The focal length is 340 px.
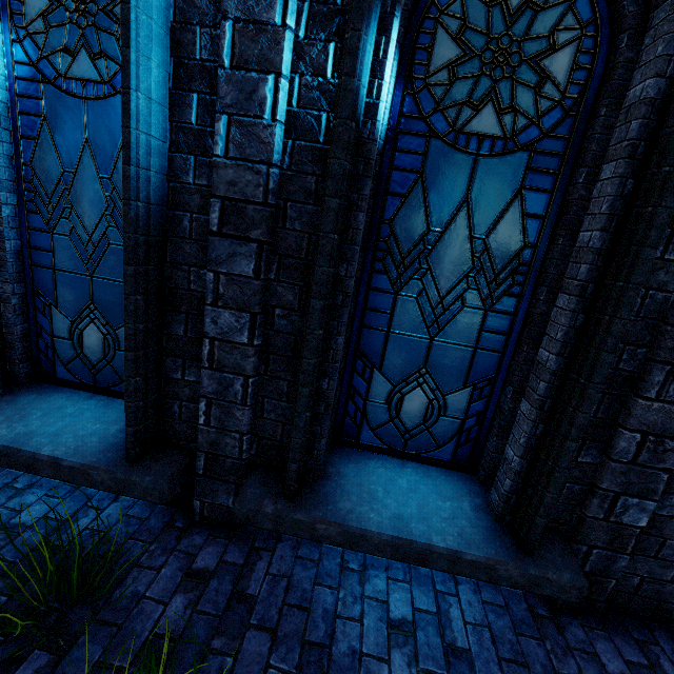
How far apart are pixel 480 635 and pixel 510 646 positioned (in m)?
0.20

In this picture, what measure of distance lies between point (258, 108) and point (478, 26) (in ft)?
5.06

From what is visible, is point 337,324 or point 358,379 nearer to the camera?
point 337,324

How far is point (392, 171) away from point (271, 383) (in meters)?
1.82

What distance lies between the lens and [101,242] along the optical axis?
288cm

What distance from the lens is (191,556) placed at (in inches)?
103

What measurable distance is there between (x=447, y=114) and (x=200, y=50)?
164cm

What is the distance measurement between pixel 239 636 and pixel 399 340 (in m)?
2.29

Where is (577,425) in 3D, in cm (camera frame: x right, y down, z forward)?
(149, 55, 209)

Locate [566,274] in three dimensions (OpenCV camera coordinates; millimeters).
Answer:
(1524, -417, 2242)

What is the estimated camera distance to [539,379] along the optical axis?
2318 mm

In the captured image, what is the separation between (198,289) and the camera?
246 cm

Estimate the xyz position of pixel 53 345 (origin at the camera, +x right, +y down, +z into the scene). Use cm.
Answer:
(-270, 9, 321)

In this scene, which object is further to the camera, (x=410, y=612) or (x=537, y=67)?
(x=410, y=612)

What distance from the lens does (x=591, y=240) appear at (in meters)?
2.04

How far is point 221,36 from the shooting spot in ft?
6.49

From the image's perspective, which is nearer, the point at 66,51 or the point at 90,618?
the point at 90,618

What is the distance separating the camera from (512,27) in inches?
85.6

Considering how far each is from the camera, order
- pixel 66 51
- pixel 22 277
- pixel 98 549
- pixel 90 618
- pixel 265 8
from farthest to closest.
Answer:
pixel 22 277
pixel 66 51
pixel 98 549
pixel 90 618
pixel 265 8

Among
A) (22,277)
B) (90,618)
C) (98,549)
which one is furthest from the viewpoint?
(22,277)

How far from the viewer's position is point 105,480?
253cm

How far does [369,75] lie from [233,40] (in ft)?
2.71

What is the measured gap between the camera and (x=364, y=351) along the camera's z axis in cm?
284
